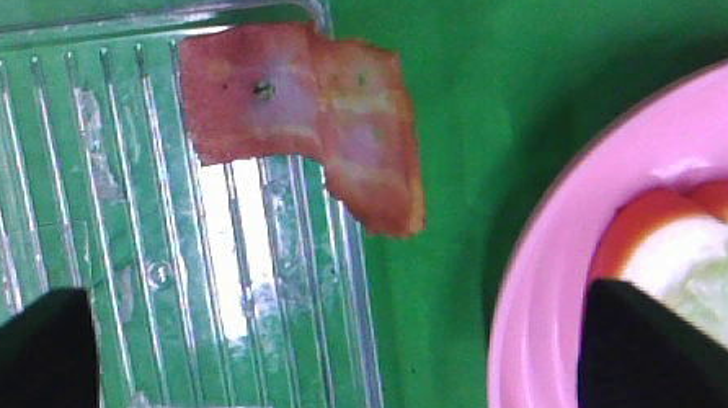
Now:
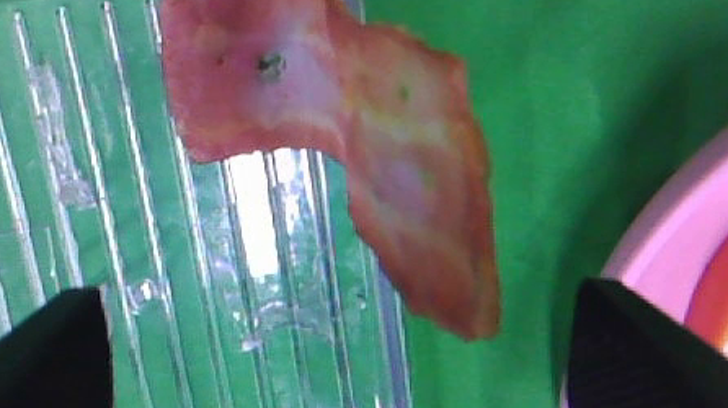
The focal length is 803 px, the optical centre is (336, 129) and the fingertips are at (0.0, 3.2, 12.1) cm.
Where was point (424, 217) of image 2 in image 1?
[376, 161]
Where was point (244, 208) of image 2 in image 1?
[242, 202]
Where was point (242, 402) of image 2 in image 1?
[238, 363]
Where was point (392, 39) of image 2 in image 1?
[353, 45]
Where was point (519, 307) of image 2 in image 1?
[458, 279]
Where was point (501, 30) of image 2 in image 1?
[435, 64]
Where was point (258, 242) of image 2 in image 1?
[253, 229]
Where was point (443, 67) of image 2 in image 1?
[386, 57]
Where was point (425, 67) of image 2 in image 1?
[375, 59]
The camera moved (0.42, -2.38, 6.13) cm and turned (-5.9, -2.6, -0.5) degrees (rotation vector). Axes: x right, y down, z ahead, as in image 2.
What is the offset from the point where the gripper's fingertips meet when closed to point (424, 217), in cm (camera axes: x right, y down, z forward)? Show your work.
In image 1: (376, 161)
Lens distortion: small
Corrected for the turn = (376, 161) rotated by (5.9, 2.6, 0.5) degrees = (413, 79)
Shift in y = 79 - 217 = -138 px
Pixels from centre = 79 - 129 = -50 px
Depth = (focal length * move down - pixels from centre * move ahead) / shift = (803 * (-2.38) - (-50) * 6.13) / (-138) = (-1911.14 - (-306.5)) / (-138) = -1604.64 / (-138) = 11.6 cm
Right of the camera = (x - centre x) * depth / focal length = (424 - 336) * 11.6 / 803 = 1.3 cm
Down from the camera = (y - centre y) * depth / focal length = (217 - 129) * 11.6 / 803 = 1.3 cm
Offset = (right, down, depth) - fingertips = (1.3, 1.3, 11.6) - (0.0, 3.2, 12.1) = (1.3, -1.9, -0.5) cm
Would the fingertips close on that exact spot? no
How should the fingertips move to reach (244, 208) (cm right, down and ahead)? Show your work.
In image 1: (242, 202)
Lens distortion: small
Corrected for the turn = (242, 202) rotated by (5.9, 2.6, 0.5) degrees = (279, 118)
Shift in y = 118 - 208 = -90 px
Pixels from centre = 118 - 129 = -11 px
Depth = (focal length * move down - pixels from centre * move ahead) / shift = (803 * (-2.38) - (-11) * 6.13) / (-90) = (-1911.14 - (-67.43)) / (-90) = -1843.71 / (-90) = 20.5 cm
Right of the camera = (x - centre x) * depth / focal length = (244 - 336) * 20.5 / 803 = -2.3 cm
Down from the camera = (y - centre y) * depth / focal length = (208 - 129) * 20.5 / 803 = 2.0 cm
Offset = (right, down, depth) - fingertips = (-2.3, 2.0, 20.5) - (0.0, 3.2, 12.1) = (-2.3, -1.2, 8.4) cm
Would the fingertips close on that exact spot? no
